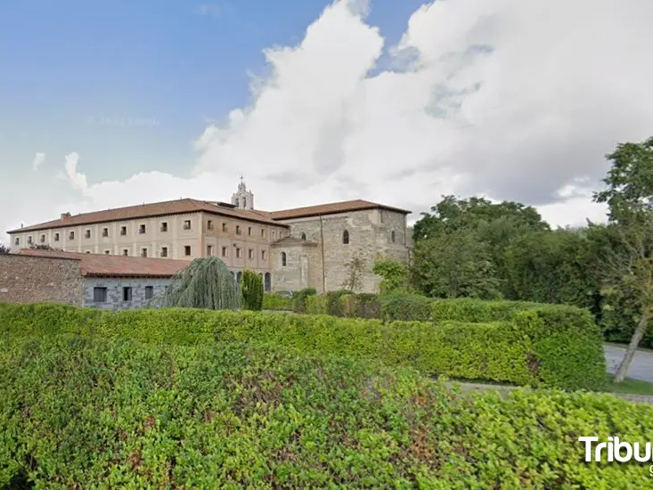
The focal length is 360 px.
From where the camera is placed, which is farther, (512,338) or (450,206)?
(450,206)

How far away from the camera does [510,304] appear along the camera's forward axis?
38.4 feet

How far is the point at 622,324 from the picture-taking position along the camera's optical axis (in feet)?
50.5

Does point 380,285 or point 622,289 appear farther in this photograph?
point 380,285

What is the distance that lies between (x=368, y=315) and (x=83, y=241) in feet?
119

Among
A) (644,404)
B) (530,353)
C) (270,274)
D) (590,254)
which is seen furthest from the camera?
(270,274)

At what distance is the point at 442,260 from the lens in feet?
67.1

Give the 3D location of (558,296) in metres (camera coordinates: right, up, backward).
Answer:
(10.40, -2.34, -17.30)

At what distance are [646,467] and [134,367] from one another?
11.7 ft

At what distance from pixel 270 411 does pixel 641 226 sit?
12.3 metres

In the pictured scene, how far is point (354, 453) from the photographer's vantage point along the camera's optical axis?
2.40 meters

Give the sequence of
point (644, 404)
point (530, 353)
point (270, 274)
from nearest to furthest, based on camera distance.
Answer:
1. point (644, 404)
2. point (530, 353)
3. point (270, 274)

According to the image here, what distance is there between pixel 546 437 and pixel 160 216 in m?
37.7

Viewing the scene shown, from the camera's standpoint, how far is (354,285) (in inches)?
1395

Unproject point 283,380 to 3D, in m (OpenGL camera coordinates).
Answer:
(-0.35, -1.07, -2.83)

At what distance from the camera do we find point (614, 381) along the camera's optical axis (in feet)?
28.9

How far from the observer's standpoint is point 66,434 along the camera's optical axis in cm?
294

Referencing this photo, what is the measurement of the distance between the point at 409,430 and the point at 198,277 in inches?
419

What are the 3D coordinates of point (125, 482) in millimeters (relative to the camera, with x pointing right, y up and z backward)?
(-1629, -1914, -2773)

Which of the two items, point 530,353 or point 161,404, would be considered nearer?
point 161,404

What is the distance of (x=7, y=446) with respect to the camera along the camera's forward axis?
9.92ft

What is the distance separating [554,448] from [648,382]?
976 cm

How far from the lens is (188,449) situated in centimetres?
269
